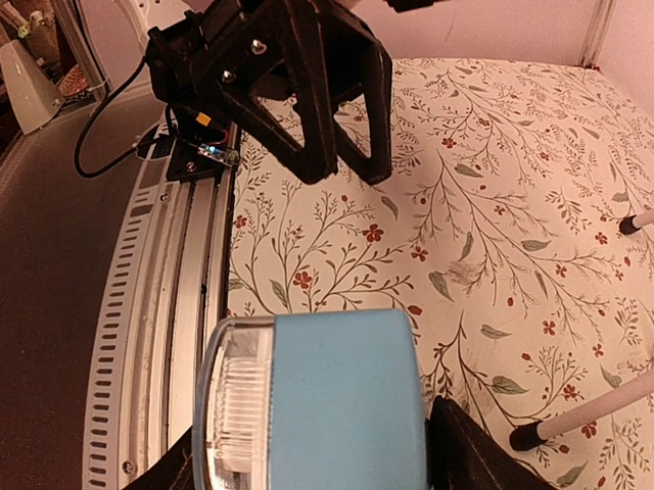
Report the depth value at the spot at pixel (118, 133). approximately 456 mm
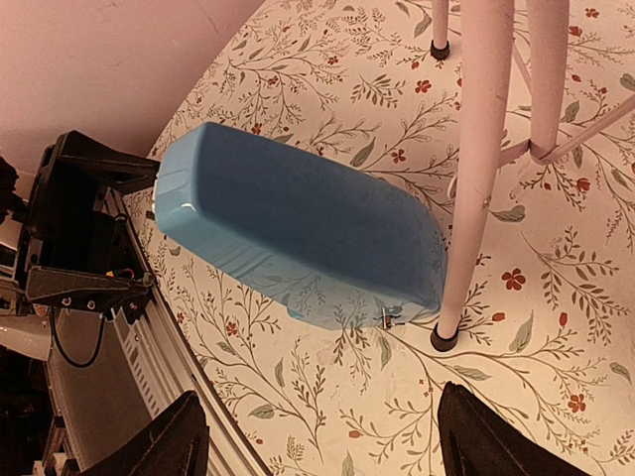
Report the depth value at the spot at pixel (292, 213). approximately 129 mm
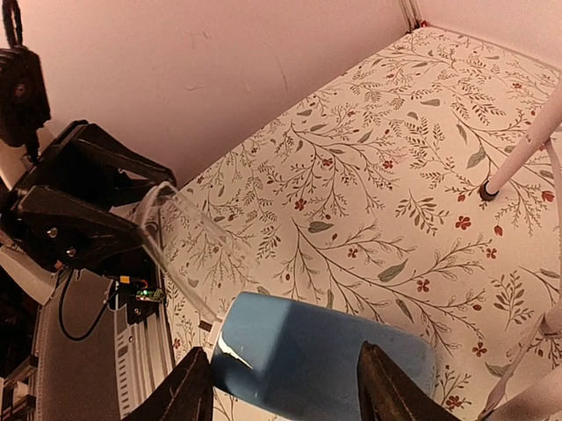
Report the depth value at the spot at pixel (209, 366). approximately 91 mm
